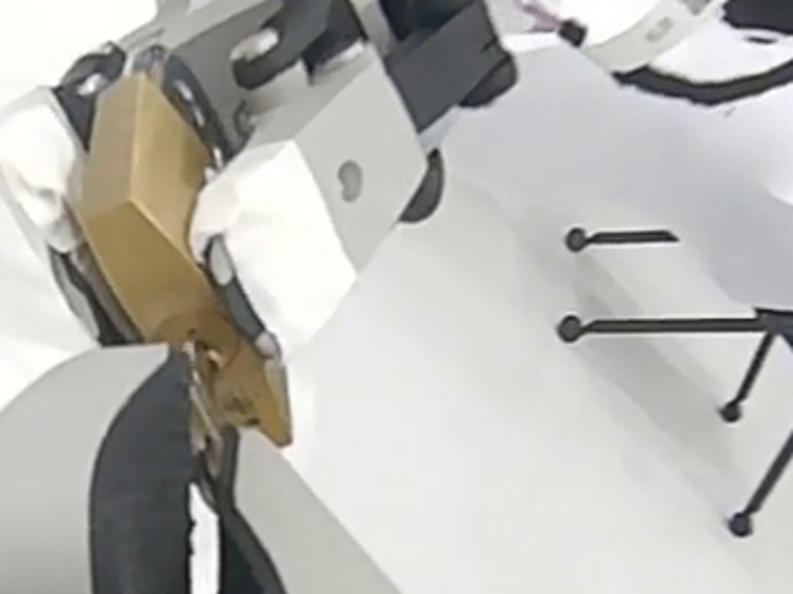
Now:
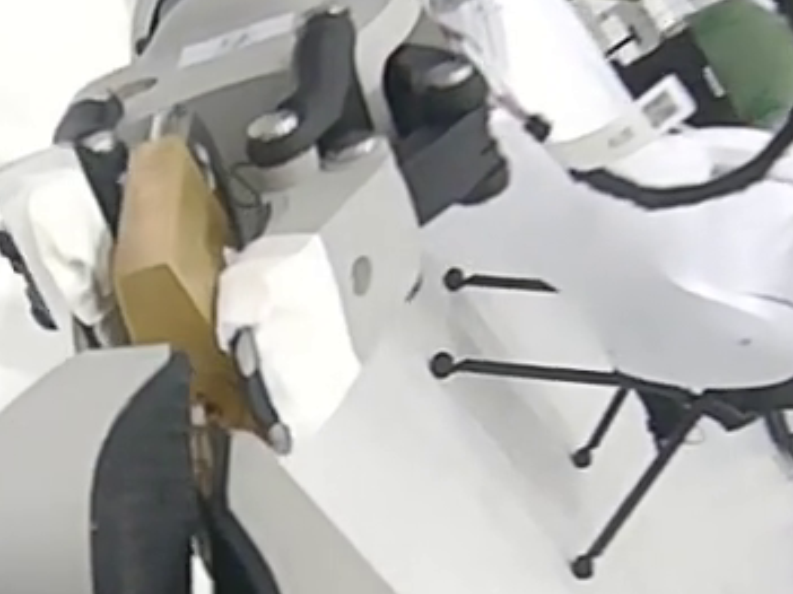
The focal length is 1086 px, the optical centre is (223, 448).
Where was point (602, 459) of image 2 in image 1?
[752, 411]
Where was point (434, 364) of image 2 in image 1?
[562, 328]
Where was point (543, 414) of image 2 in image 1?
[686, 369]
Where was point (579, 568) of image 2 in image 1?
[737, 525]
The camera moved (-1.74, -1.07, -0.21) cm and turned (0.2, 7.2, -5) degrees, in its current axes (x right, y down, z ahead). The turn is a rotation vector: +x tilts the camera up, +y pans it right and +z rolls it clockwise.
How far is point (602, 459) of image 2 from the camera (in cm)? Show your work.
In image 1: (752, 411)
Lens distortion: small
Corrected for the turn = (752, 411) rotated by (-0.2, -7.2, 5) degrees = (593, 455)
Shift in x = 593 - 602 = -9 px, too small to triangulate
Depth ≈ 324.9 cm
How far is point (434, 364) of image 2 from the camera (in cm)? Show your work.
In image 1: (562, 328)
Lens distortion: small
Corrected for the turn = (562, 328) rotated by (-0.2, -7.2, 5) degrees = (426, 359)
Shift in x = 426 - 434 = -8 px, too small to triangulate
Depth ≈ 256.4 cm
